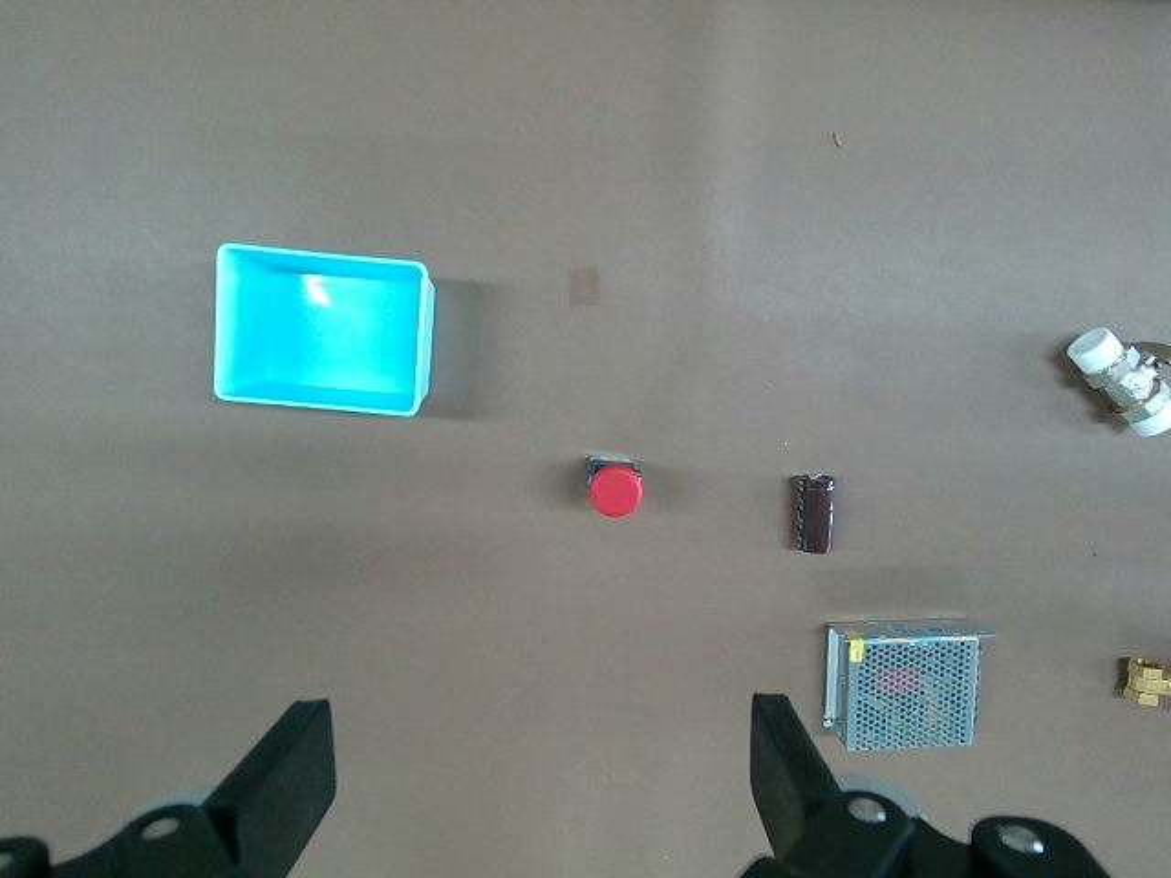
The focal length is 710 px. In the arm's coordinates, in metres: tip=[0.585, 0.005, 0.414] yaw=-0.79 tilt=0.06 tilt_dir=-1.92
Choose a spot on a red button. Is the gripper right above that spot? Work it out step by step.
Red button: at (617, 489)
Spot straight below the gripper: (565, 448)
Error right in the image ≈ 0.038 m
Error up in the image ≈ -0.020 m
Image right, in the arm's axes = (cos(yaw), sin(yaw)) = (cos(-0.79), sin(-0.79)) = (0.704, -0.710)
Image up, in the arm's axes = (-sin(yaw), cos(yaw)) = (0.710, 0.704)
Move = error right · image right + error up · image up = 0.038 · (0.704, -0.710) + (-0.020) · (0.710, 0.704) = (0.013, -0.041) m
Goal = tip + move = (0.585, 0.005) + (0.013, -0.041) = (0.598, -0.036) m
Distance to move = √(0.013² + (-0.041)²) = 0.043 m
Lined up (within 0.02 m)? 0.043 ≥ 0.02, so no
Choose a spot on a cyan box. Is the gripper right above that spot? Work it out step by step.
Cyan box: at (324, 394)
Spot straight below the gripper: (565, 448)
Error right in the image ≈ -0.183 m
Error up in the image ≈ 0.050 m
Image right, in the arm's axes = (cos(yaw), sin(yaw)) = (cos(-0.79), sin(-0.79)) = (0.704, -0.710)
Image up, in the arm's axes = (-sin(yaw), cos(yaw)) = (0.710, 0.704)
Move = error right · image right + error up · image up = -0.183 · (0.704, -0.710) + 0.050 · (0.710, 0.704) = (-0.093, 0.165) m
Goal = tip + move = (0.585, 0.005) + (-0.093, 0.165) = (0.492, 0.170) m
Distance to move = √((-0.093)² + 0.165²) = 0.189 m
Lined up (within 0.02 m)? 0.189 ≥ 0.02, so no
